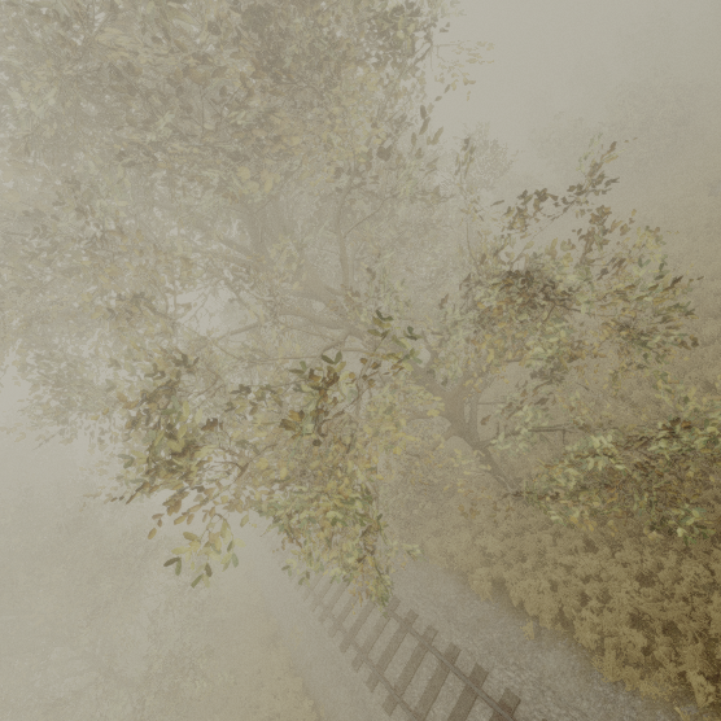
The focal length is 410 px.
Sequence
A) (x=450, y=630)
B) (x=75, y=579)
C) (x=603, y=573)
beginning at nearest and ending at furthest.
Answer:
1. (x=603, y=573)
2. (x=450, y=630)
3. (x=75, y=579)

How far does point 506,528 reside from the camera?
46.4ft

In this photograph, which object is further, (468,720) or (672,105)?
(672,105)

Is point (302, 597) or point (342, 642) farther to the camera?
point (302, 597)

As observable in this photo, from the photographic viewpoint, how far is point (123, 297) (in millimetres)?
6487

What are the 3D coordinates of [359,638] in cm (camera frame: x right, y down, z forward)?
(-2, 956, 1411)

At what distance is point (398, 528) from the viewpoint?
17023 mm

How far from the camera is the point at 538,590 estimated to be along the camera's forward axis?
11663mm

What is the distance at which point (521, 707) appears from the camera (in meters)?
9.30

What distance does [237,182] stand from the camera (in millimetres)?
7742

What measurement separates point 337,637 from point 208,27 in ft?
56.9

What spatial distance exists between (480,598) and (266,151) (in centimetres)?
1305

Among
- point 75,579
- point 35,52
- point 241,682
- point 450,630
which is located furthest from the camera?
point 241,682

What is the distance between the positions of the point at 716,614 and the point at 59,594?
19.6 m

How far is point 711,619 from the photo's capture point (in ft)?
28.5

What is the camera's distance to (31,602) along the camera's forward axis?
1555 cm

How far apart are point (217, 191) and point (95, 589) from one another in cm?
1537

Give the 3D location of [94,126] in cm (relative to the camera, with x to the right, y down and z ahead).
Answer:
(-526, -462, 825)

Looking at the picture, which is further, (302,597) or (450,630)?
(302,597)

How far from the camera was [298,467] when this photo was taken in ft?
23.5

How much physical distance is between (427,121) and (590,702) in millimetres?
12492

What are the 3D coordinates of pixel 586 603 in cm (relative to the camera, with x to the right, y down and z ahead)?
(585, 628, 1063)

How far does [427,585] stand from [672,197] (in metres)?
22.4
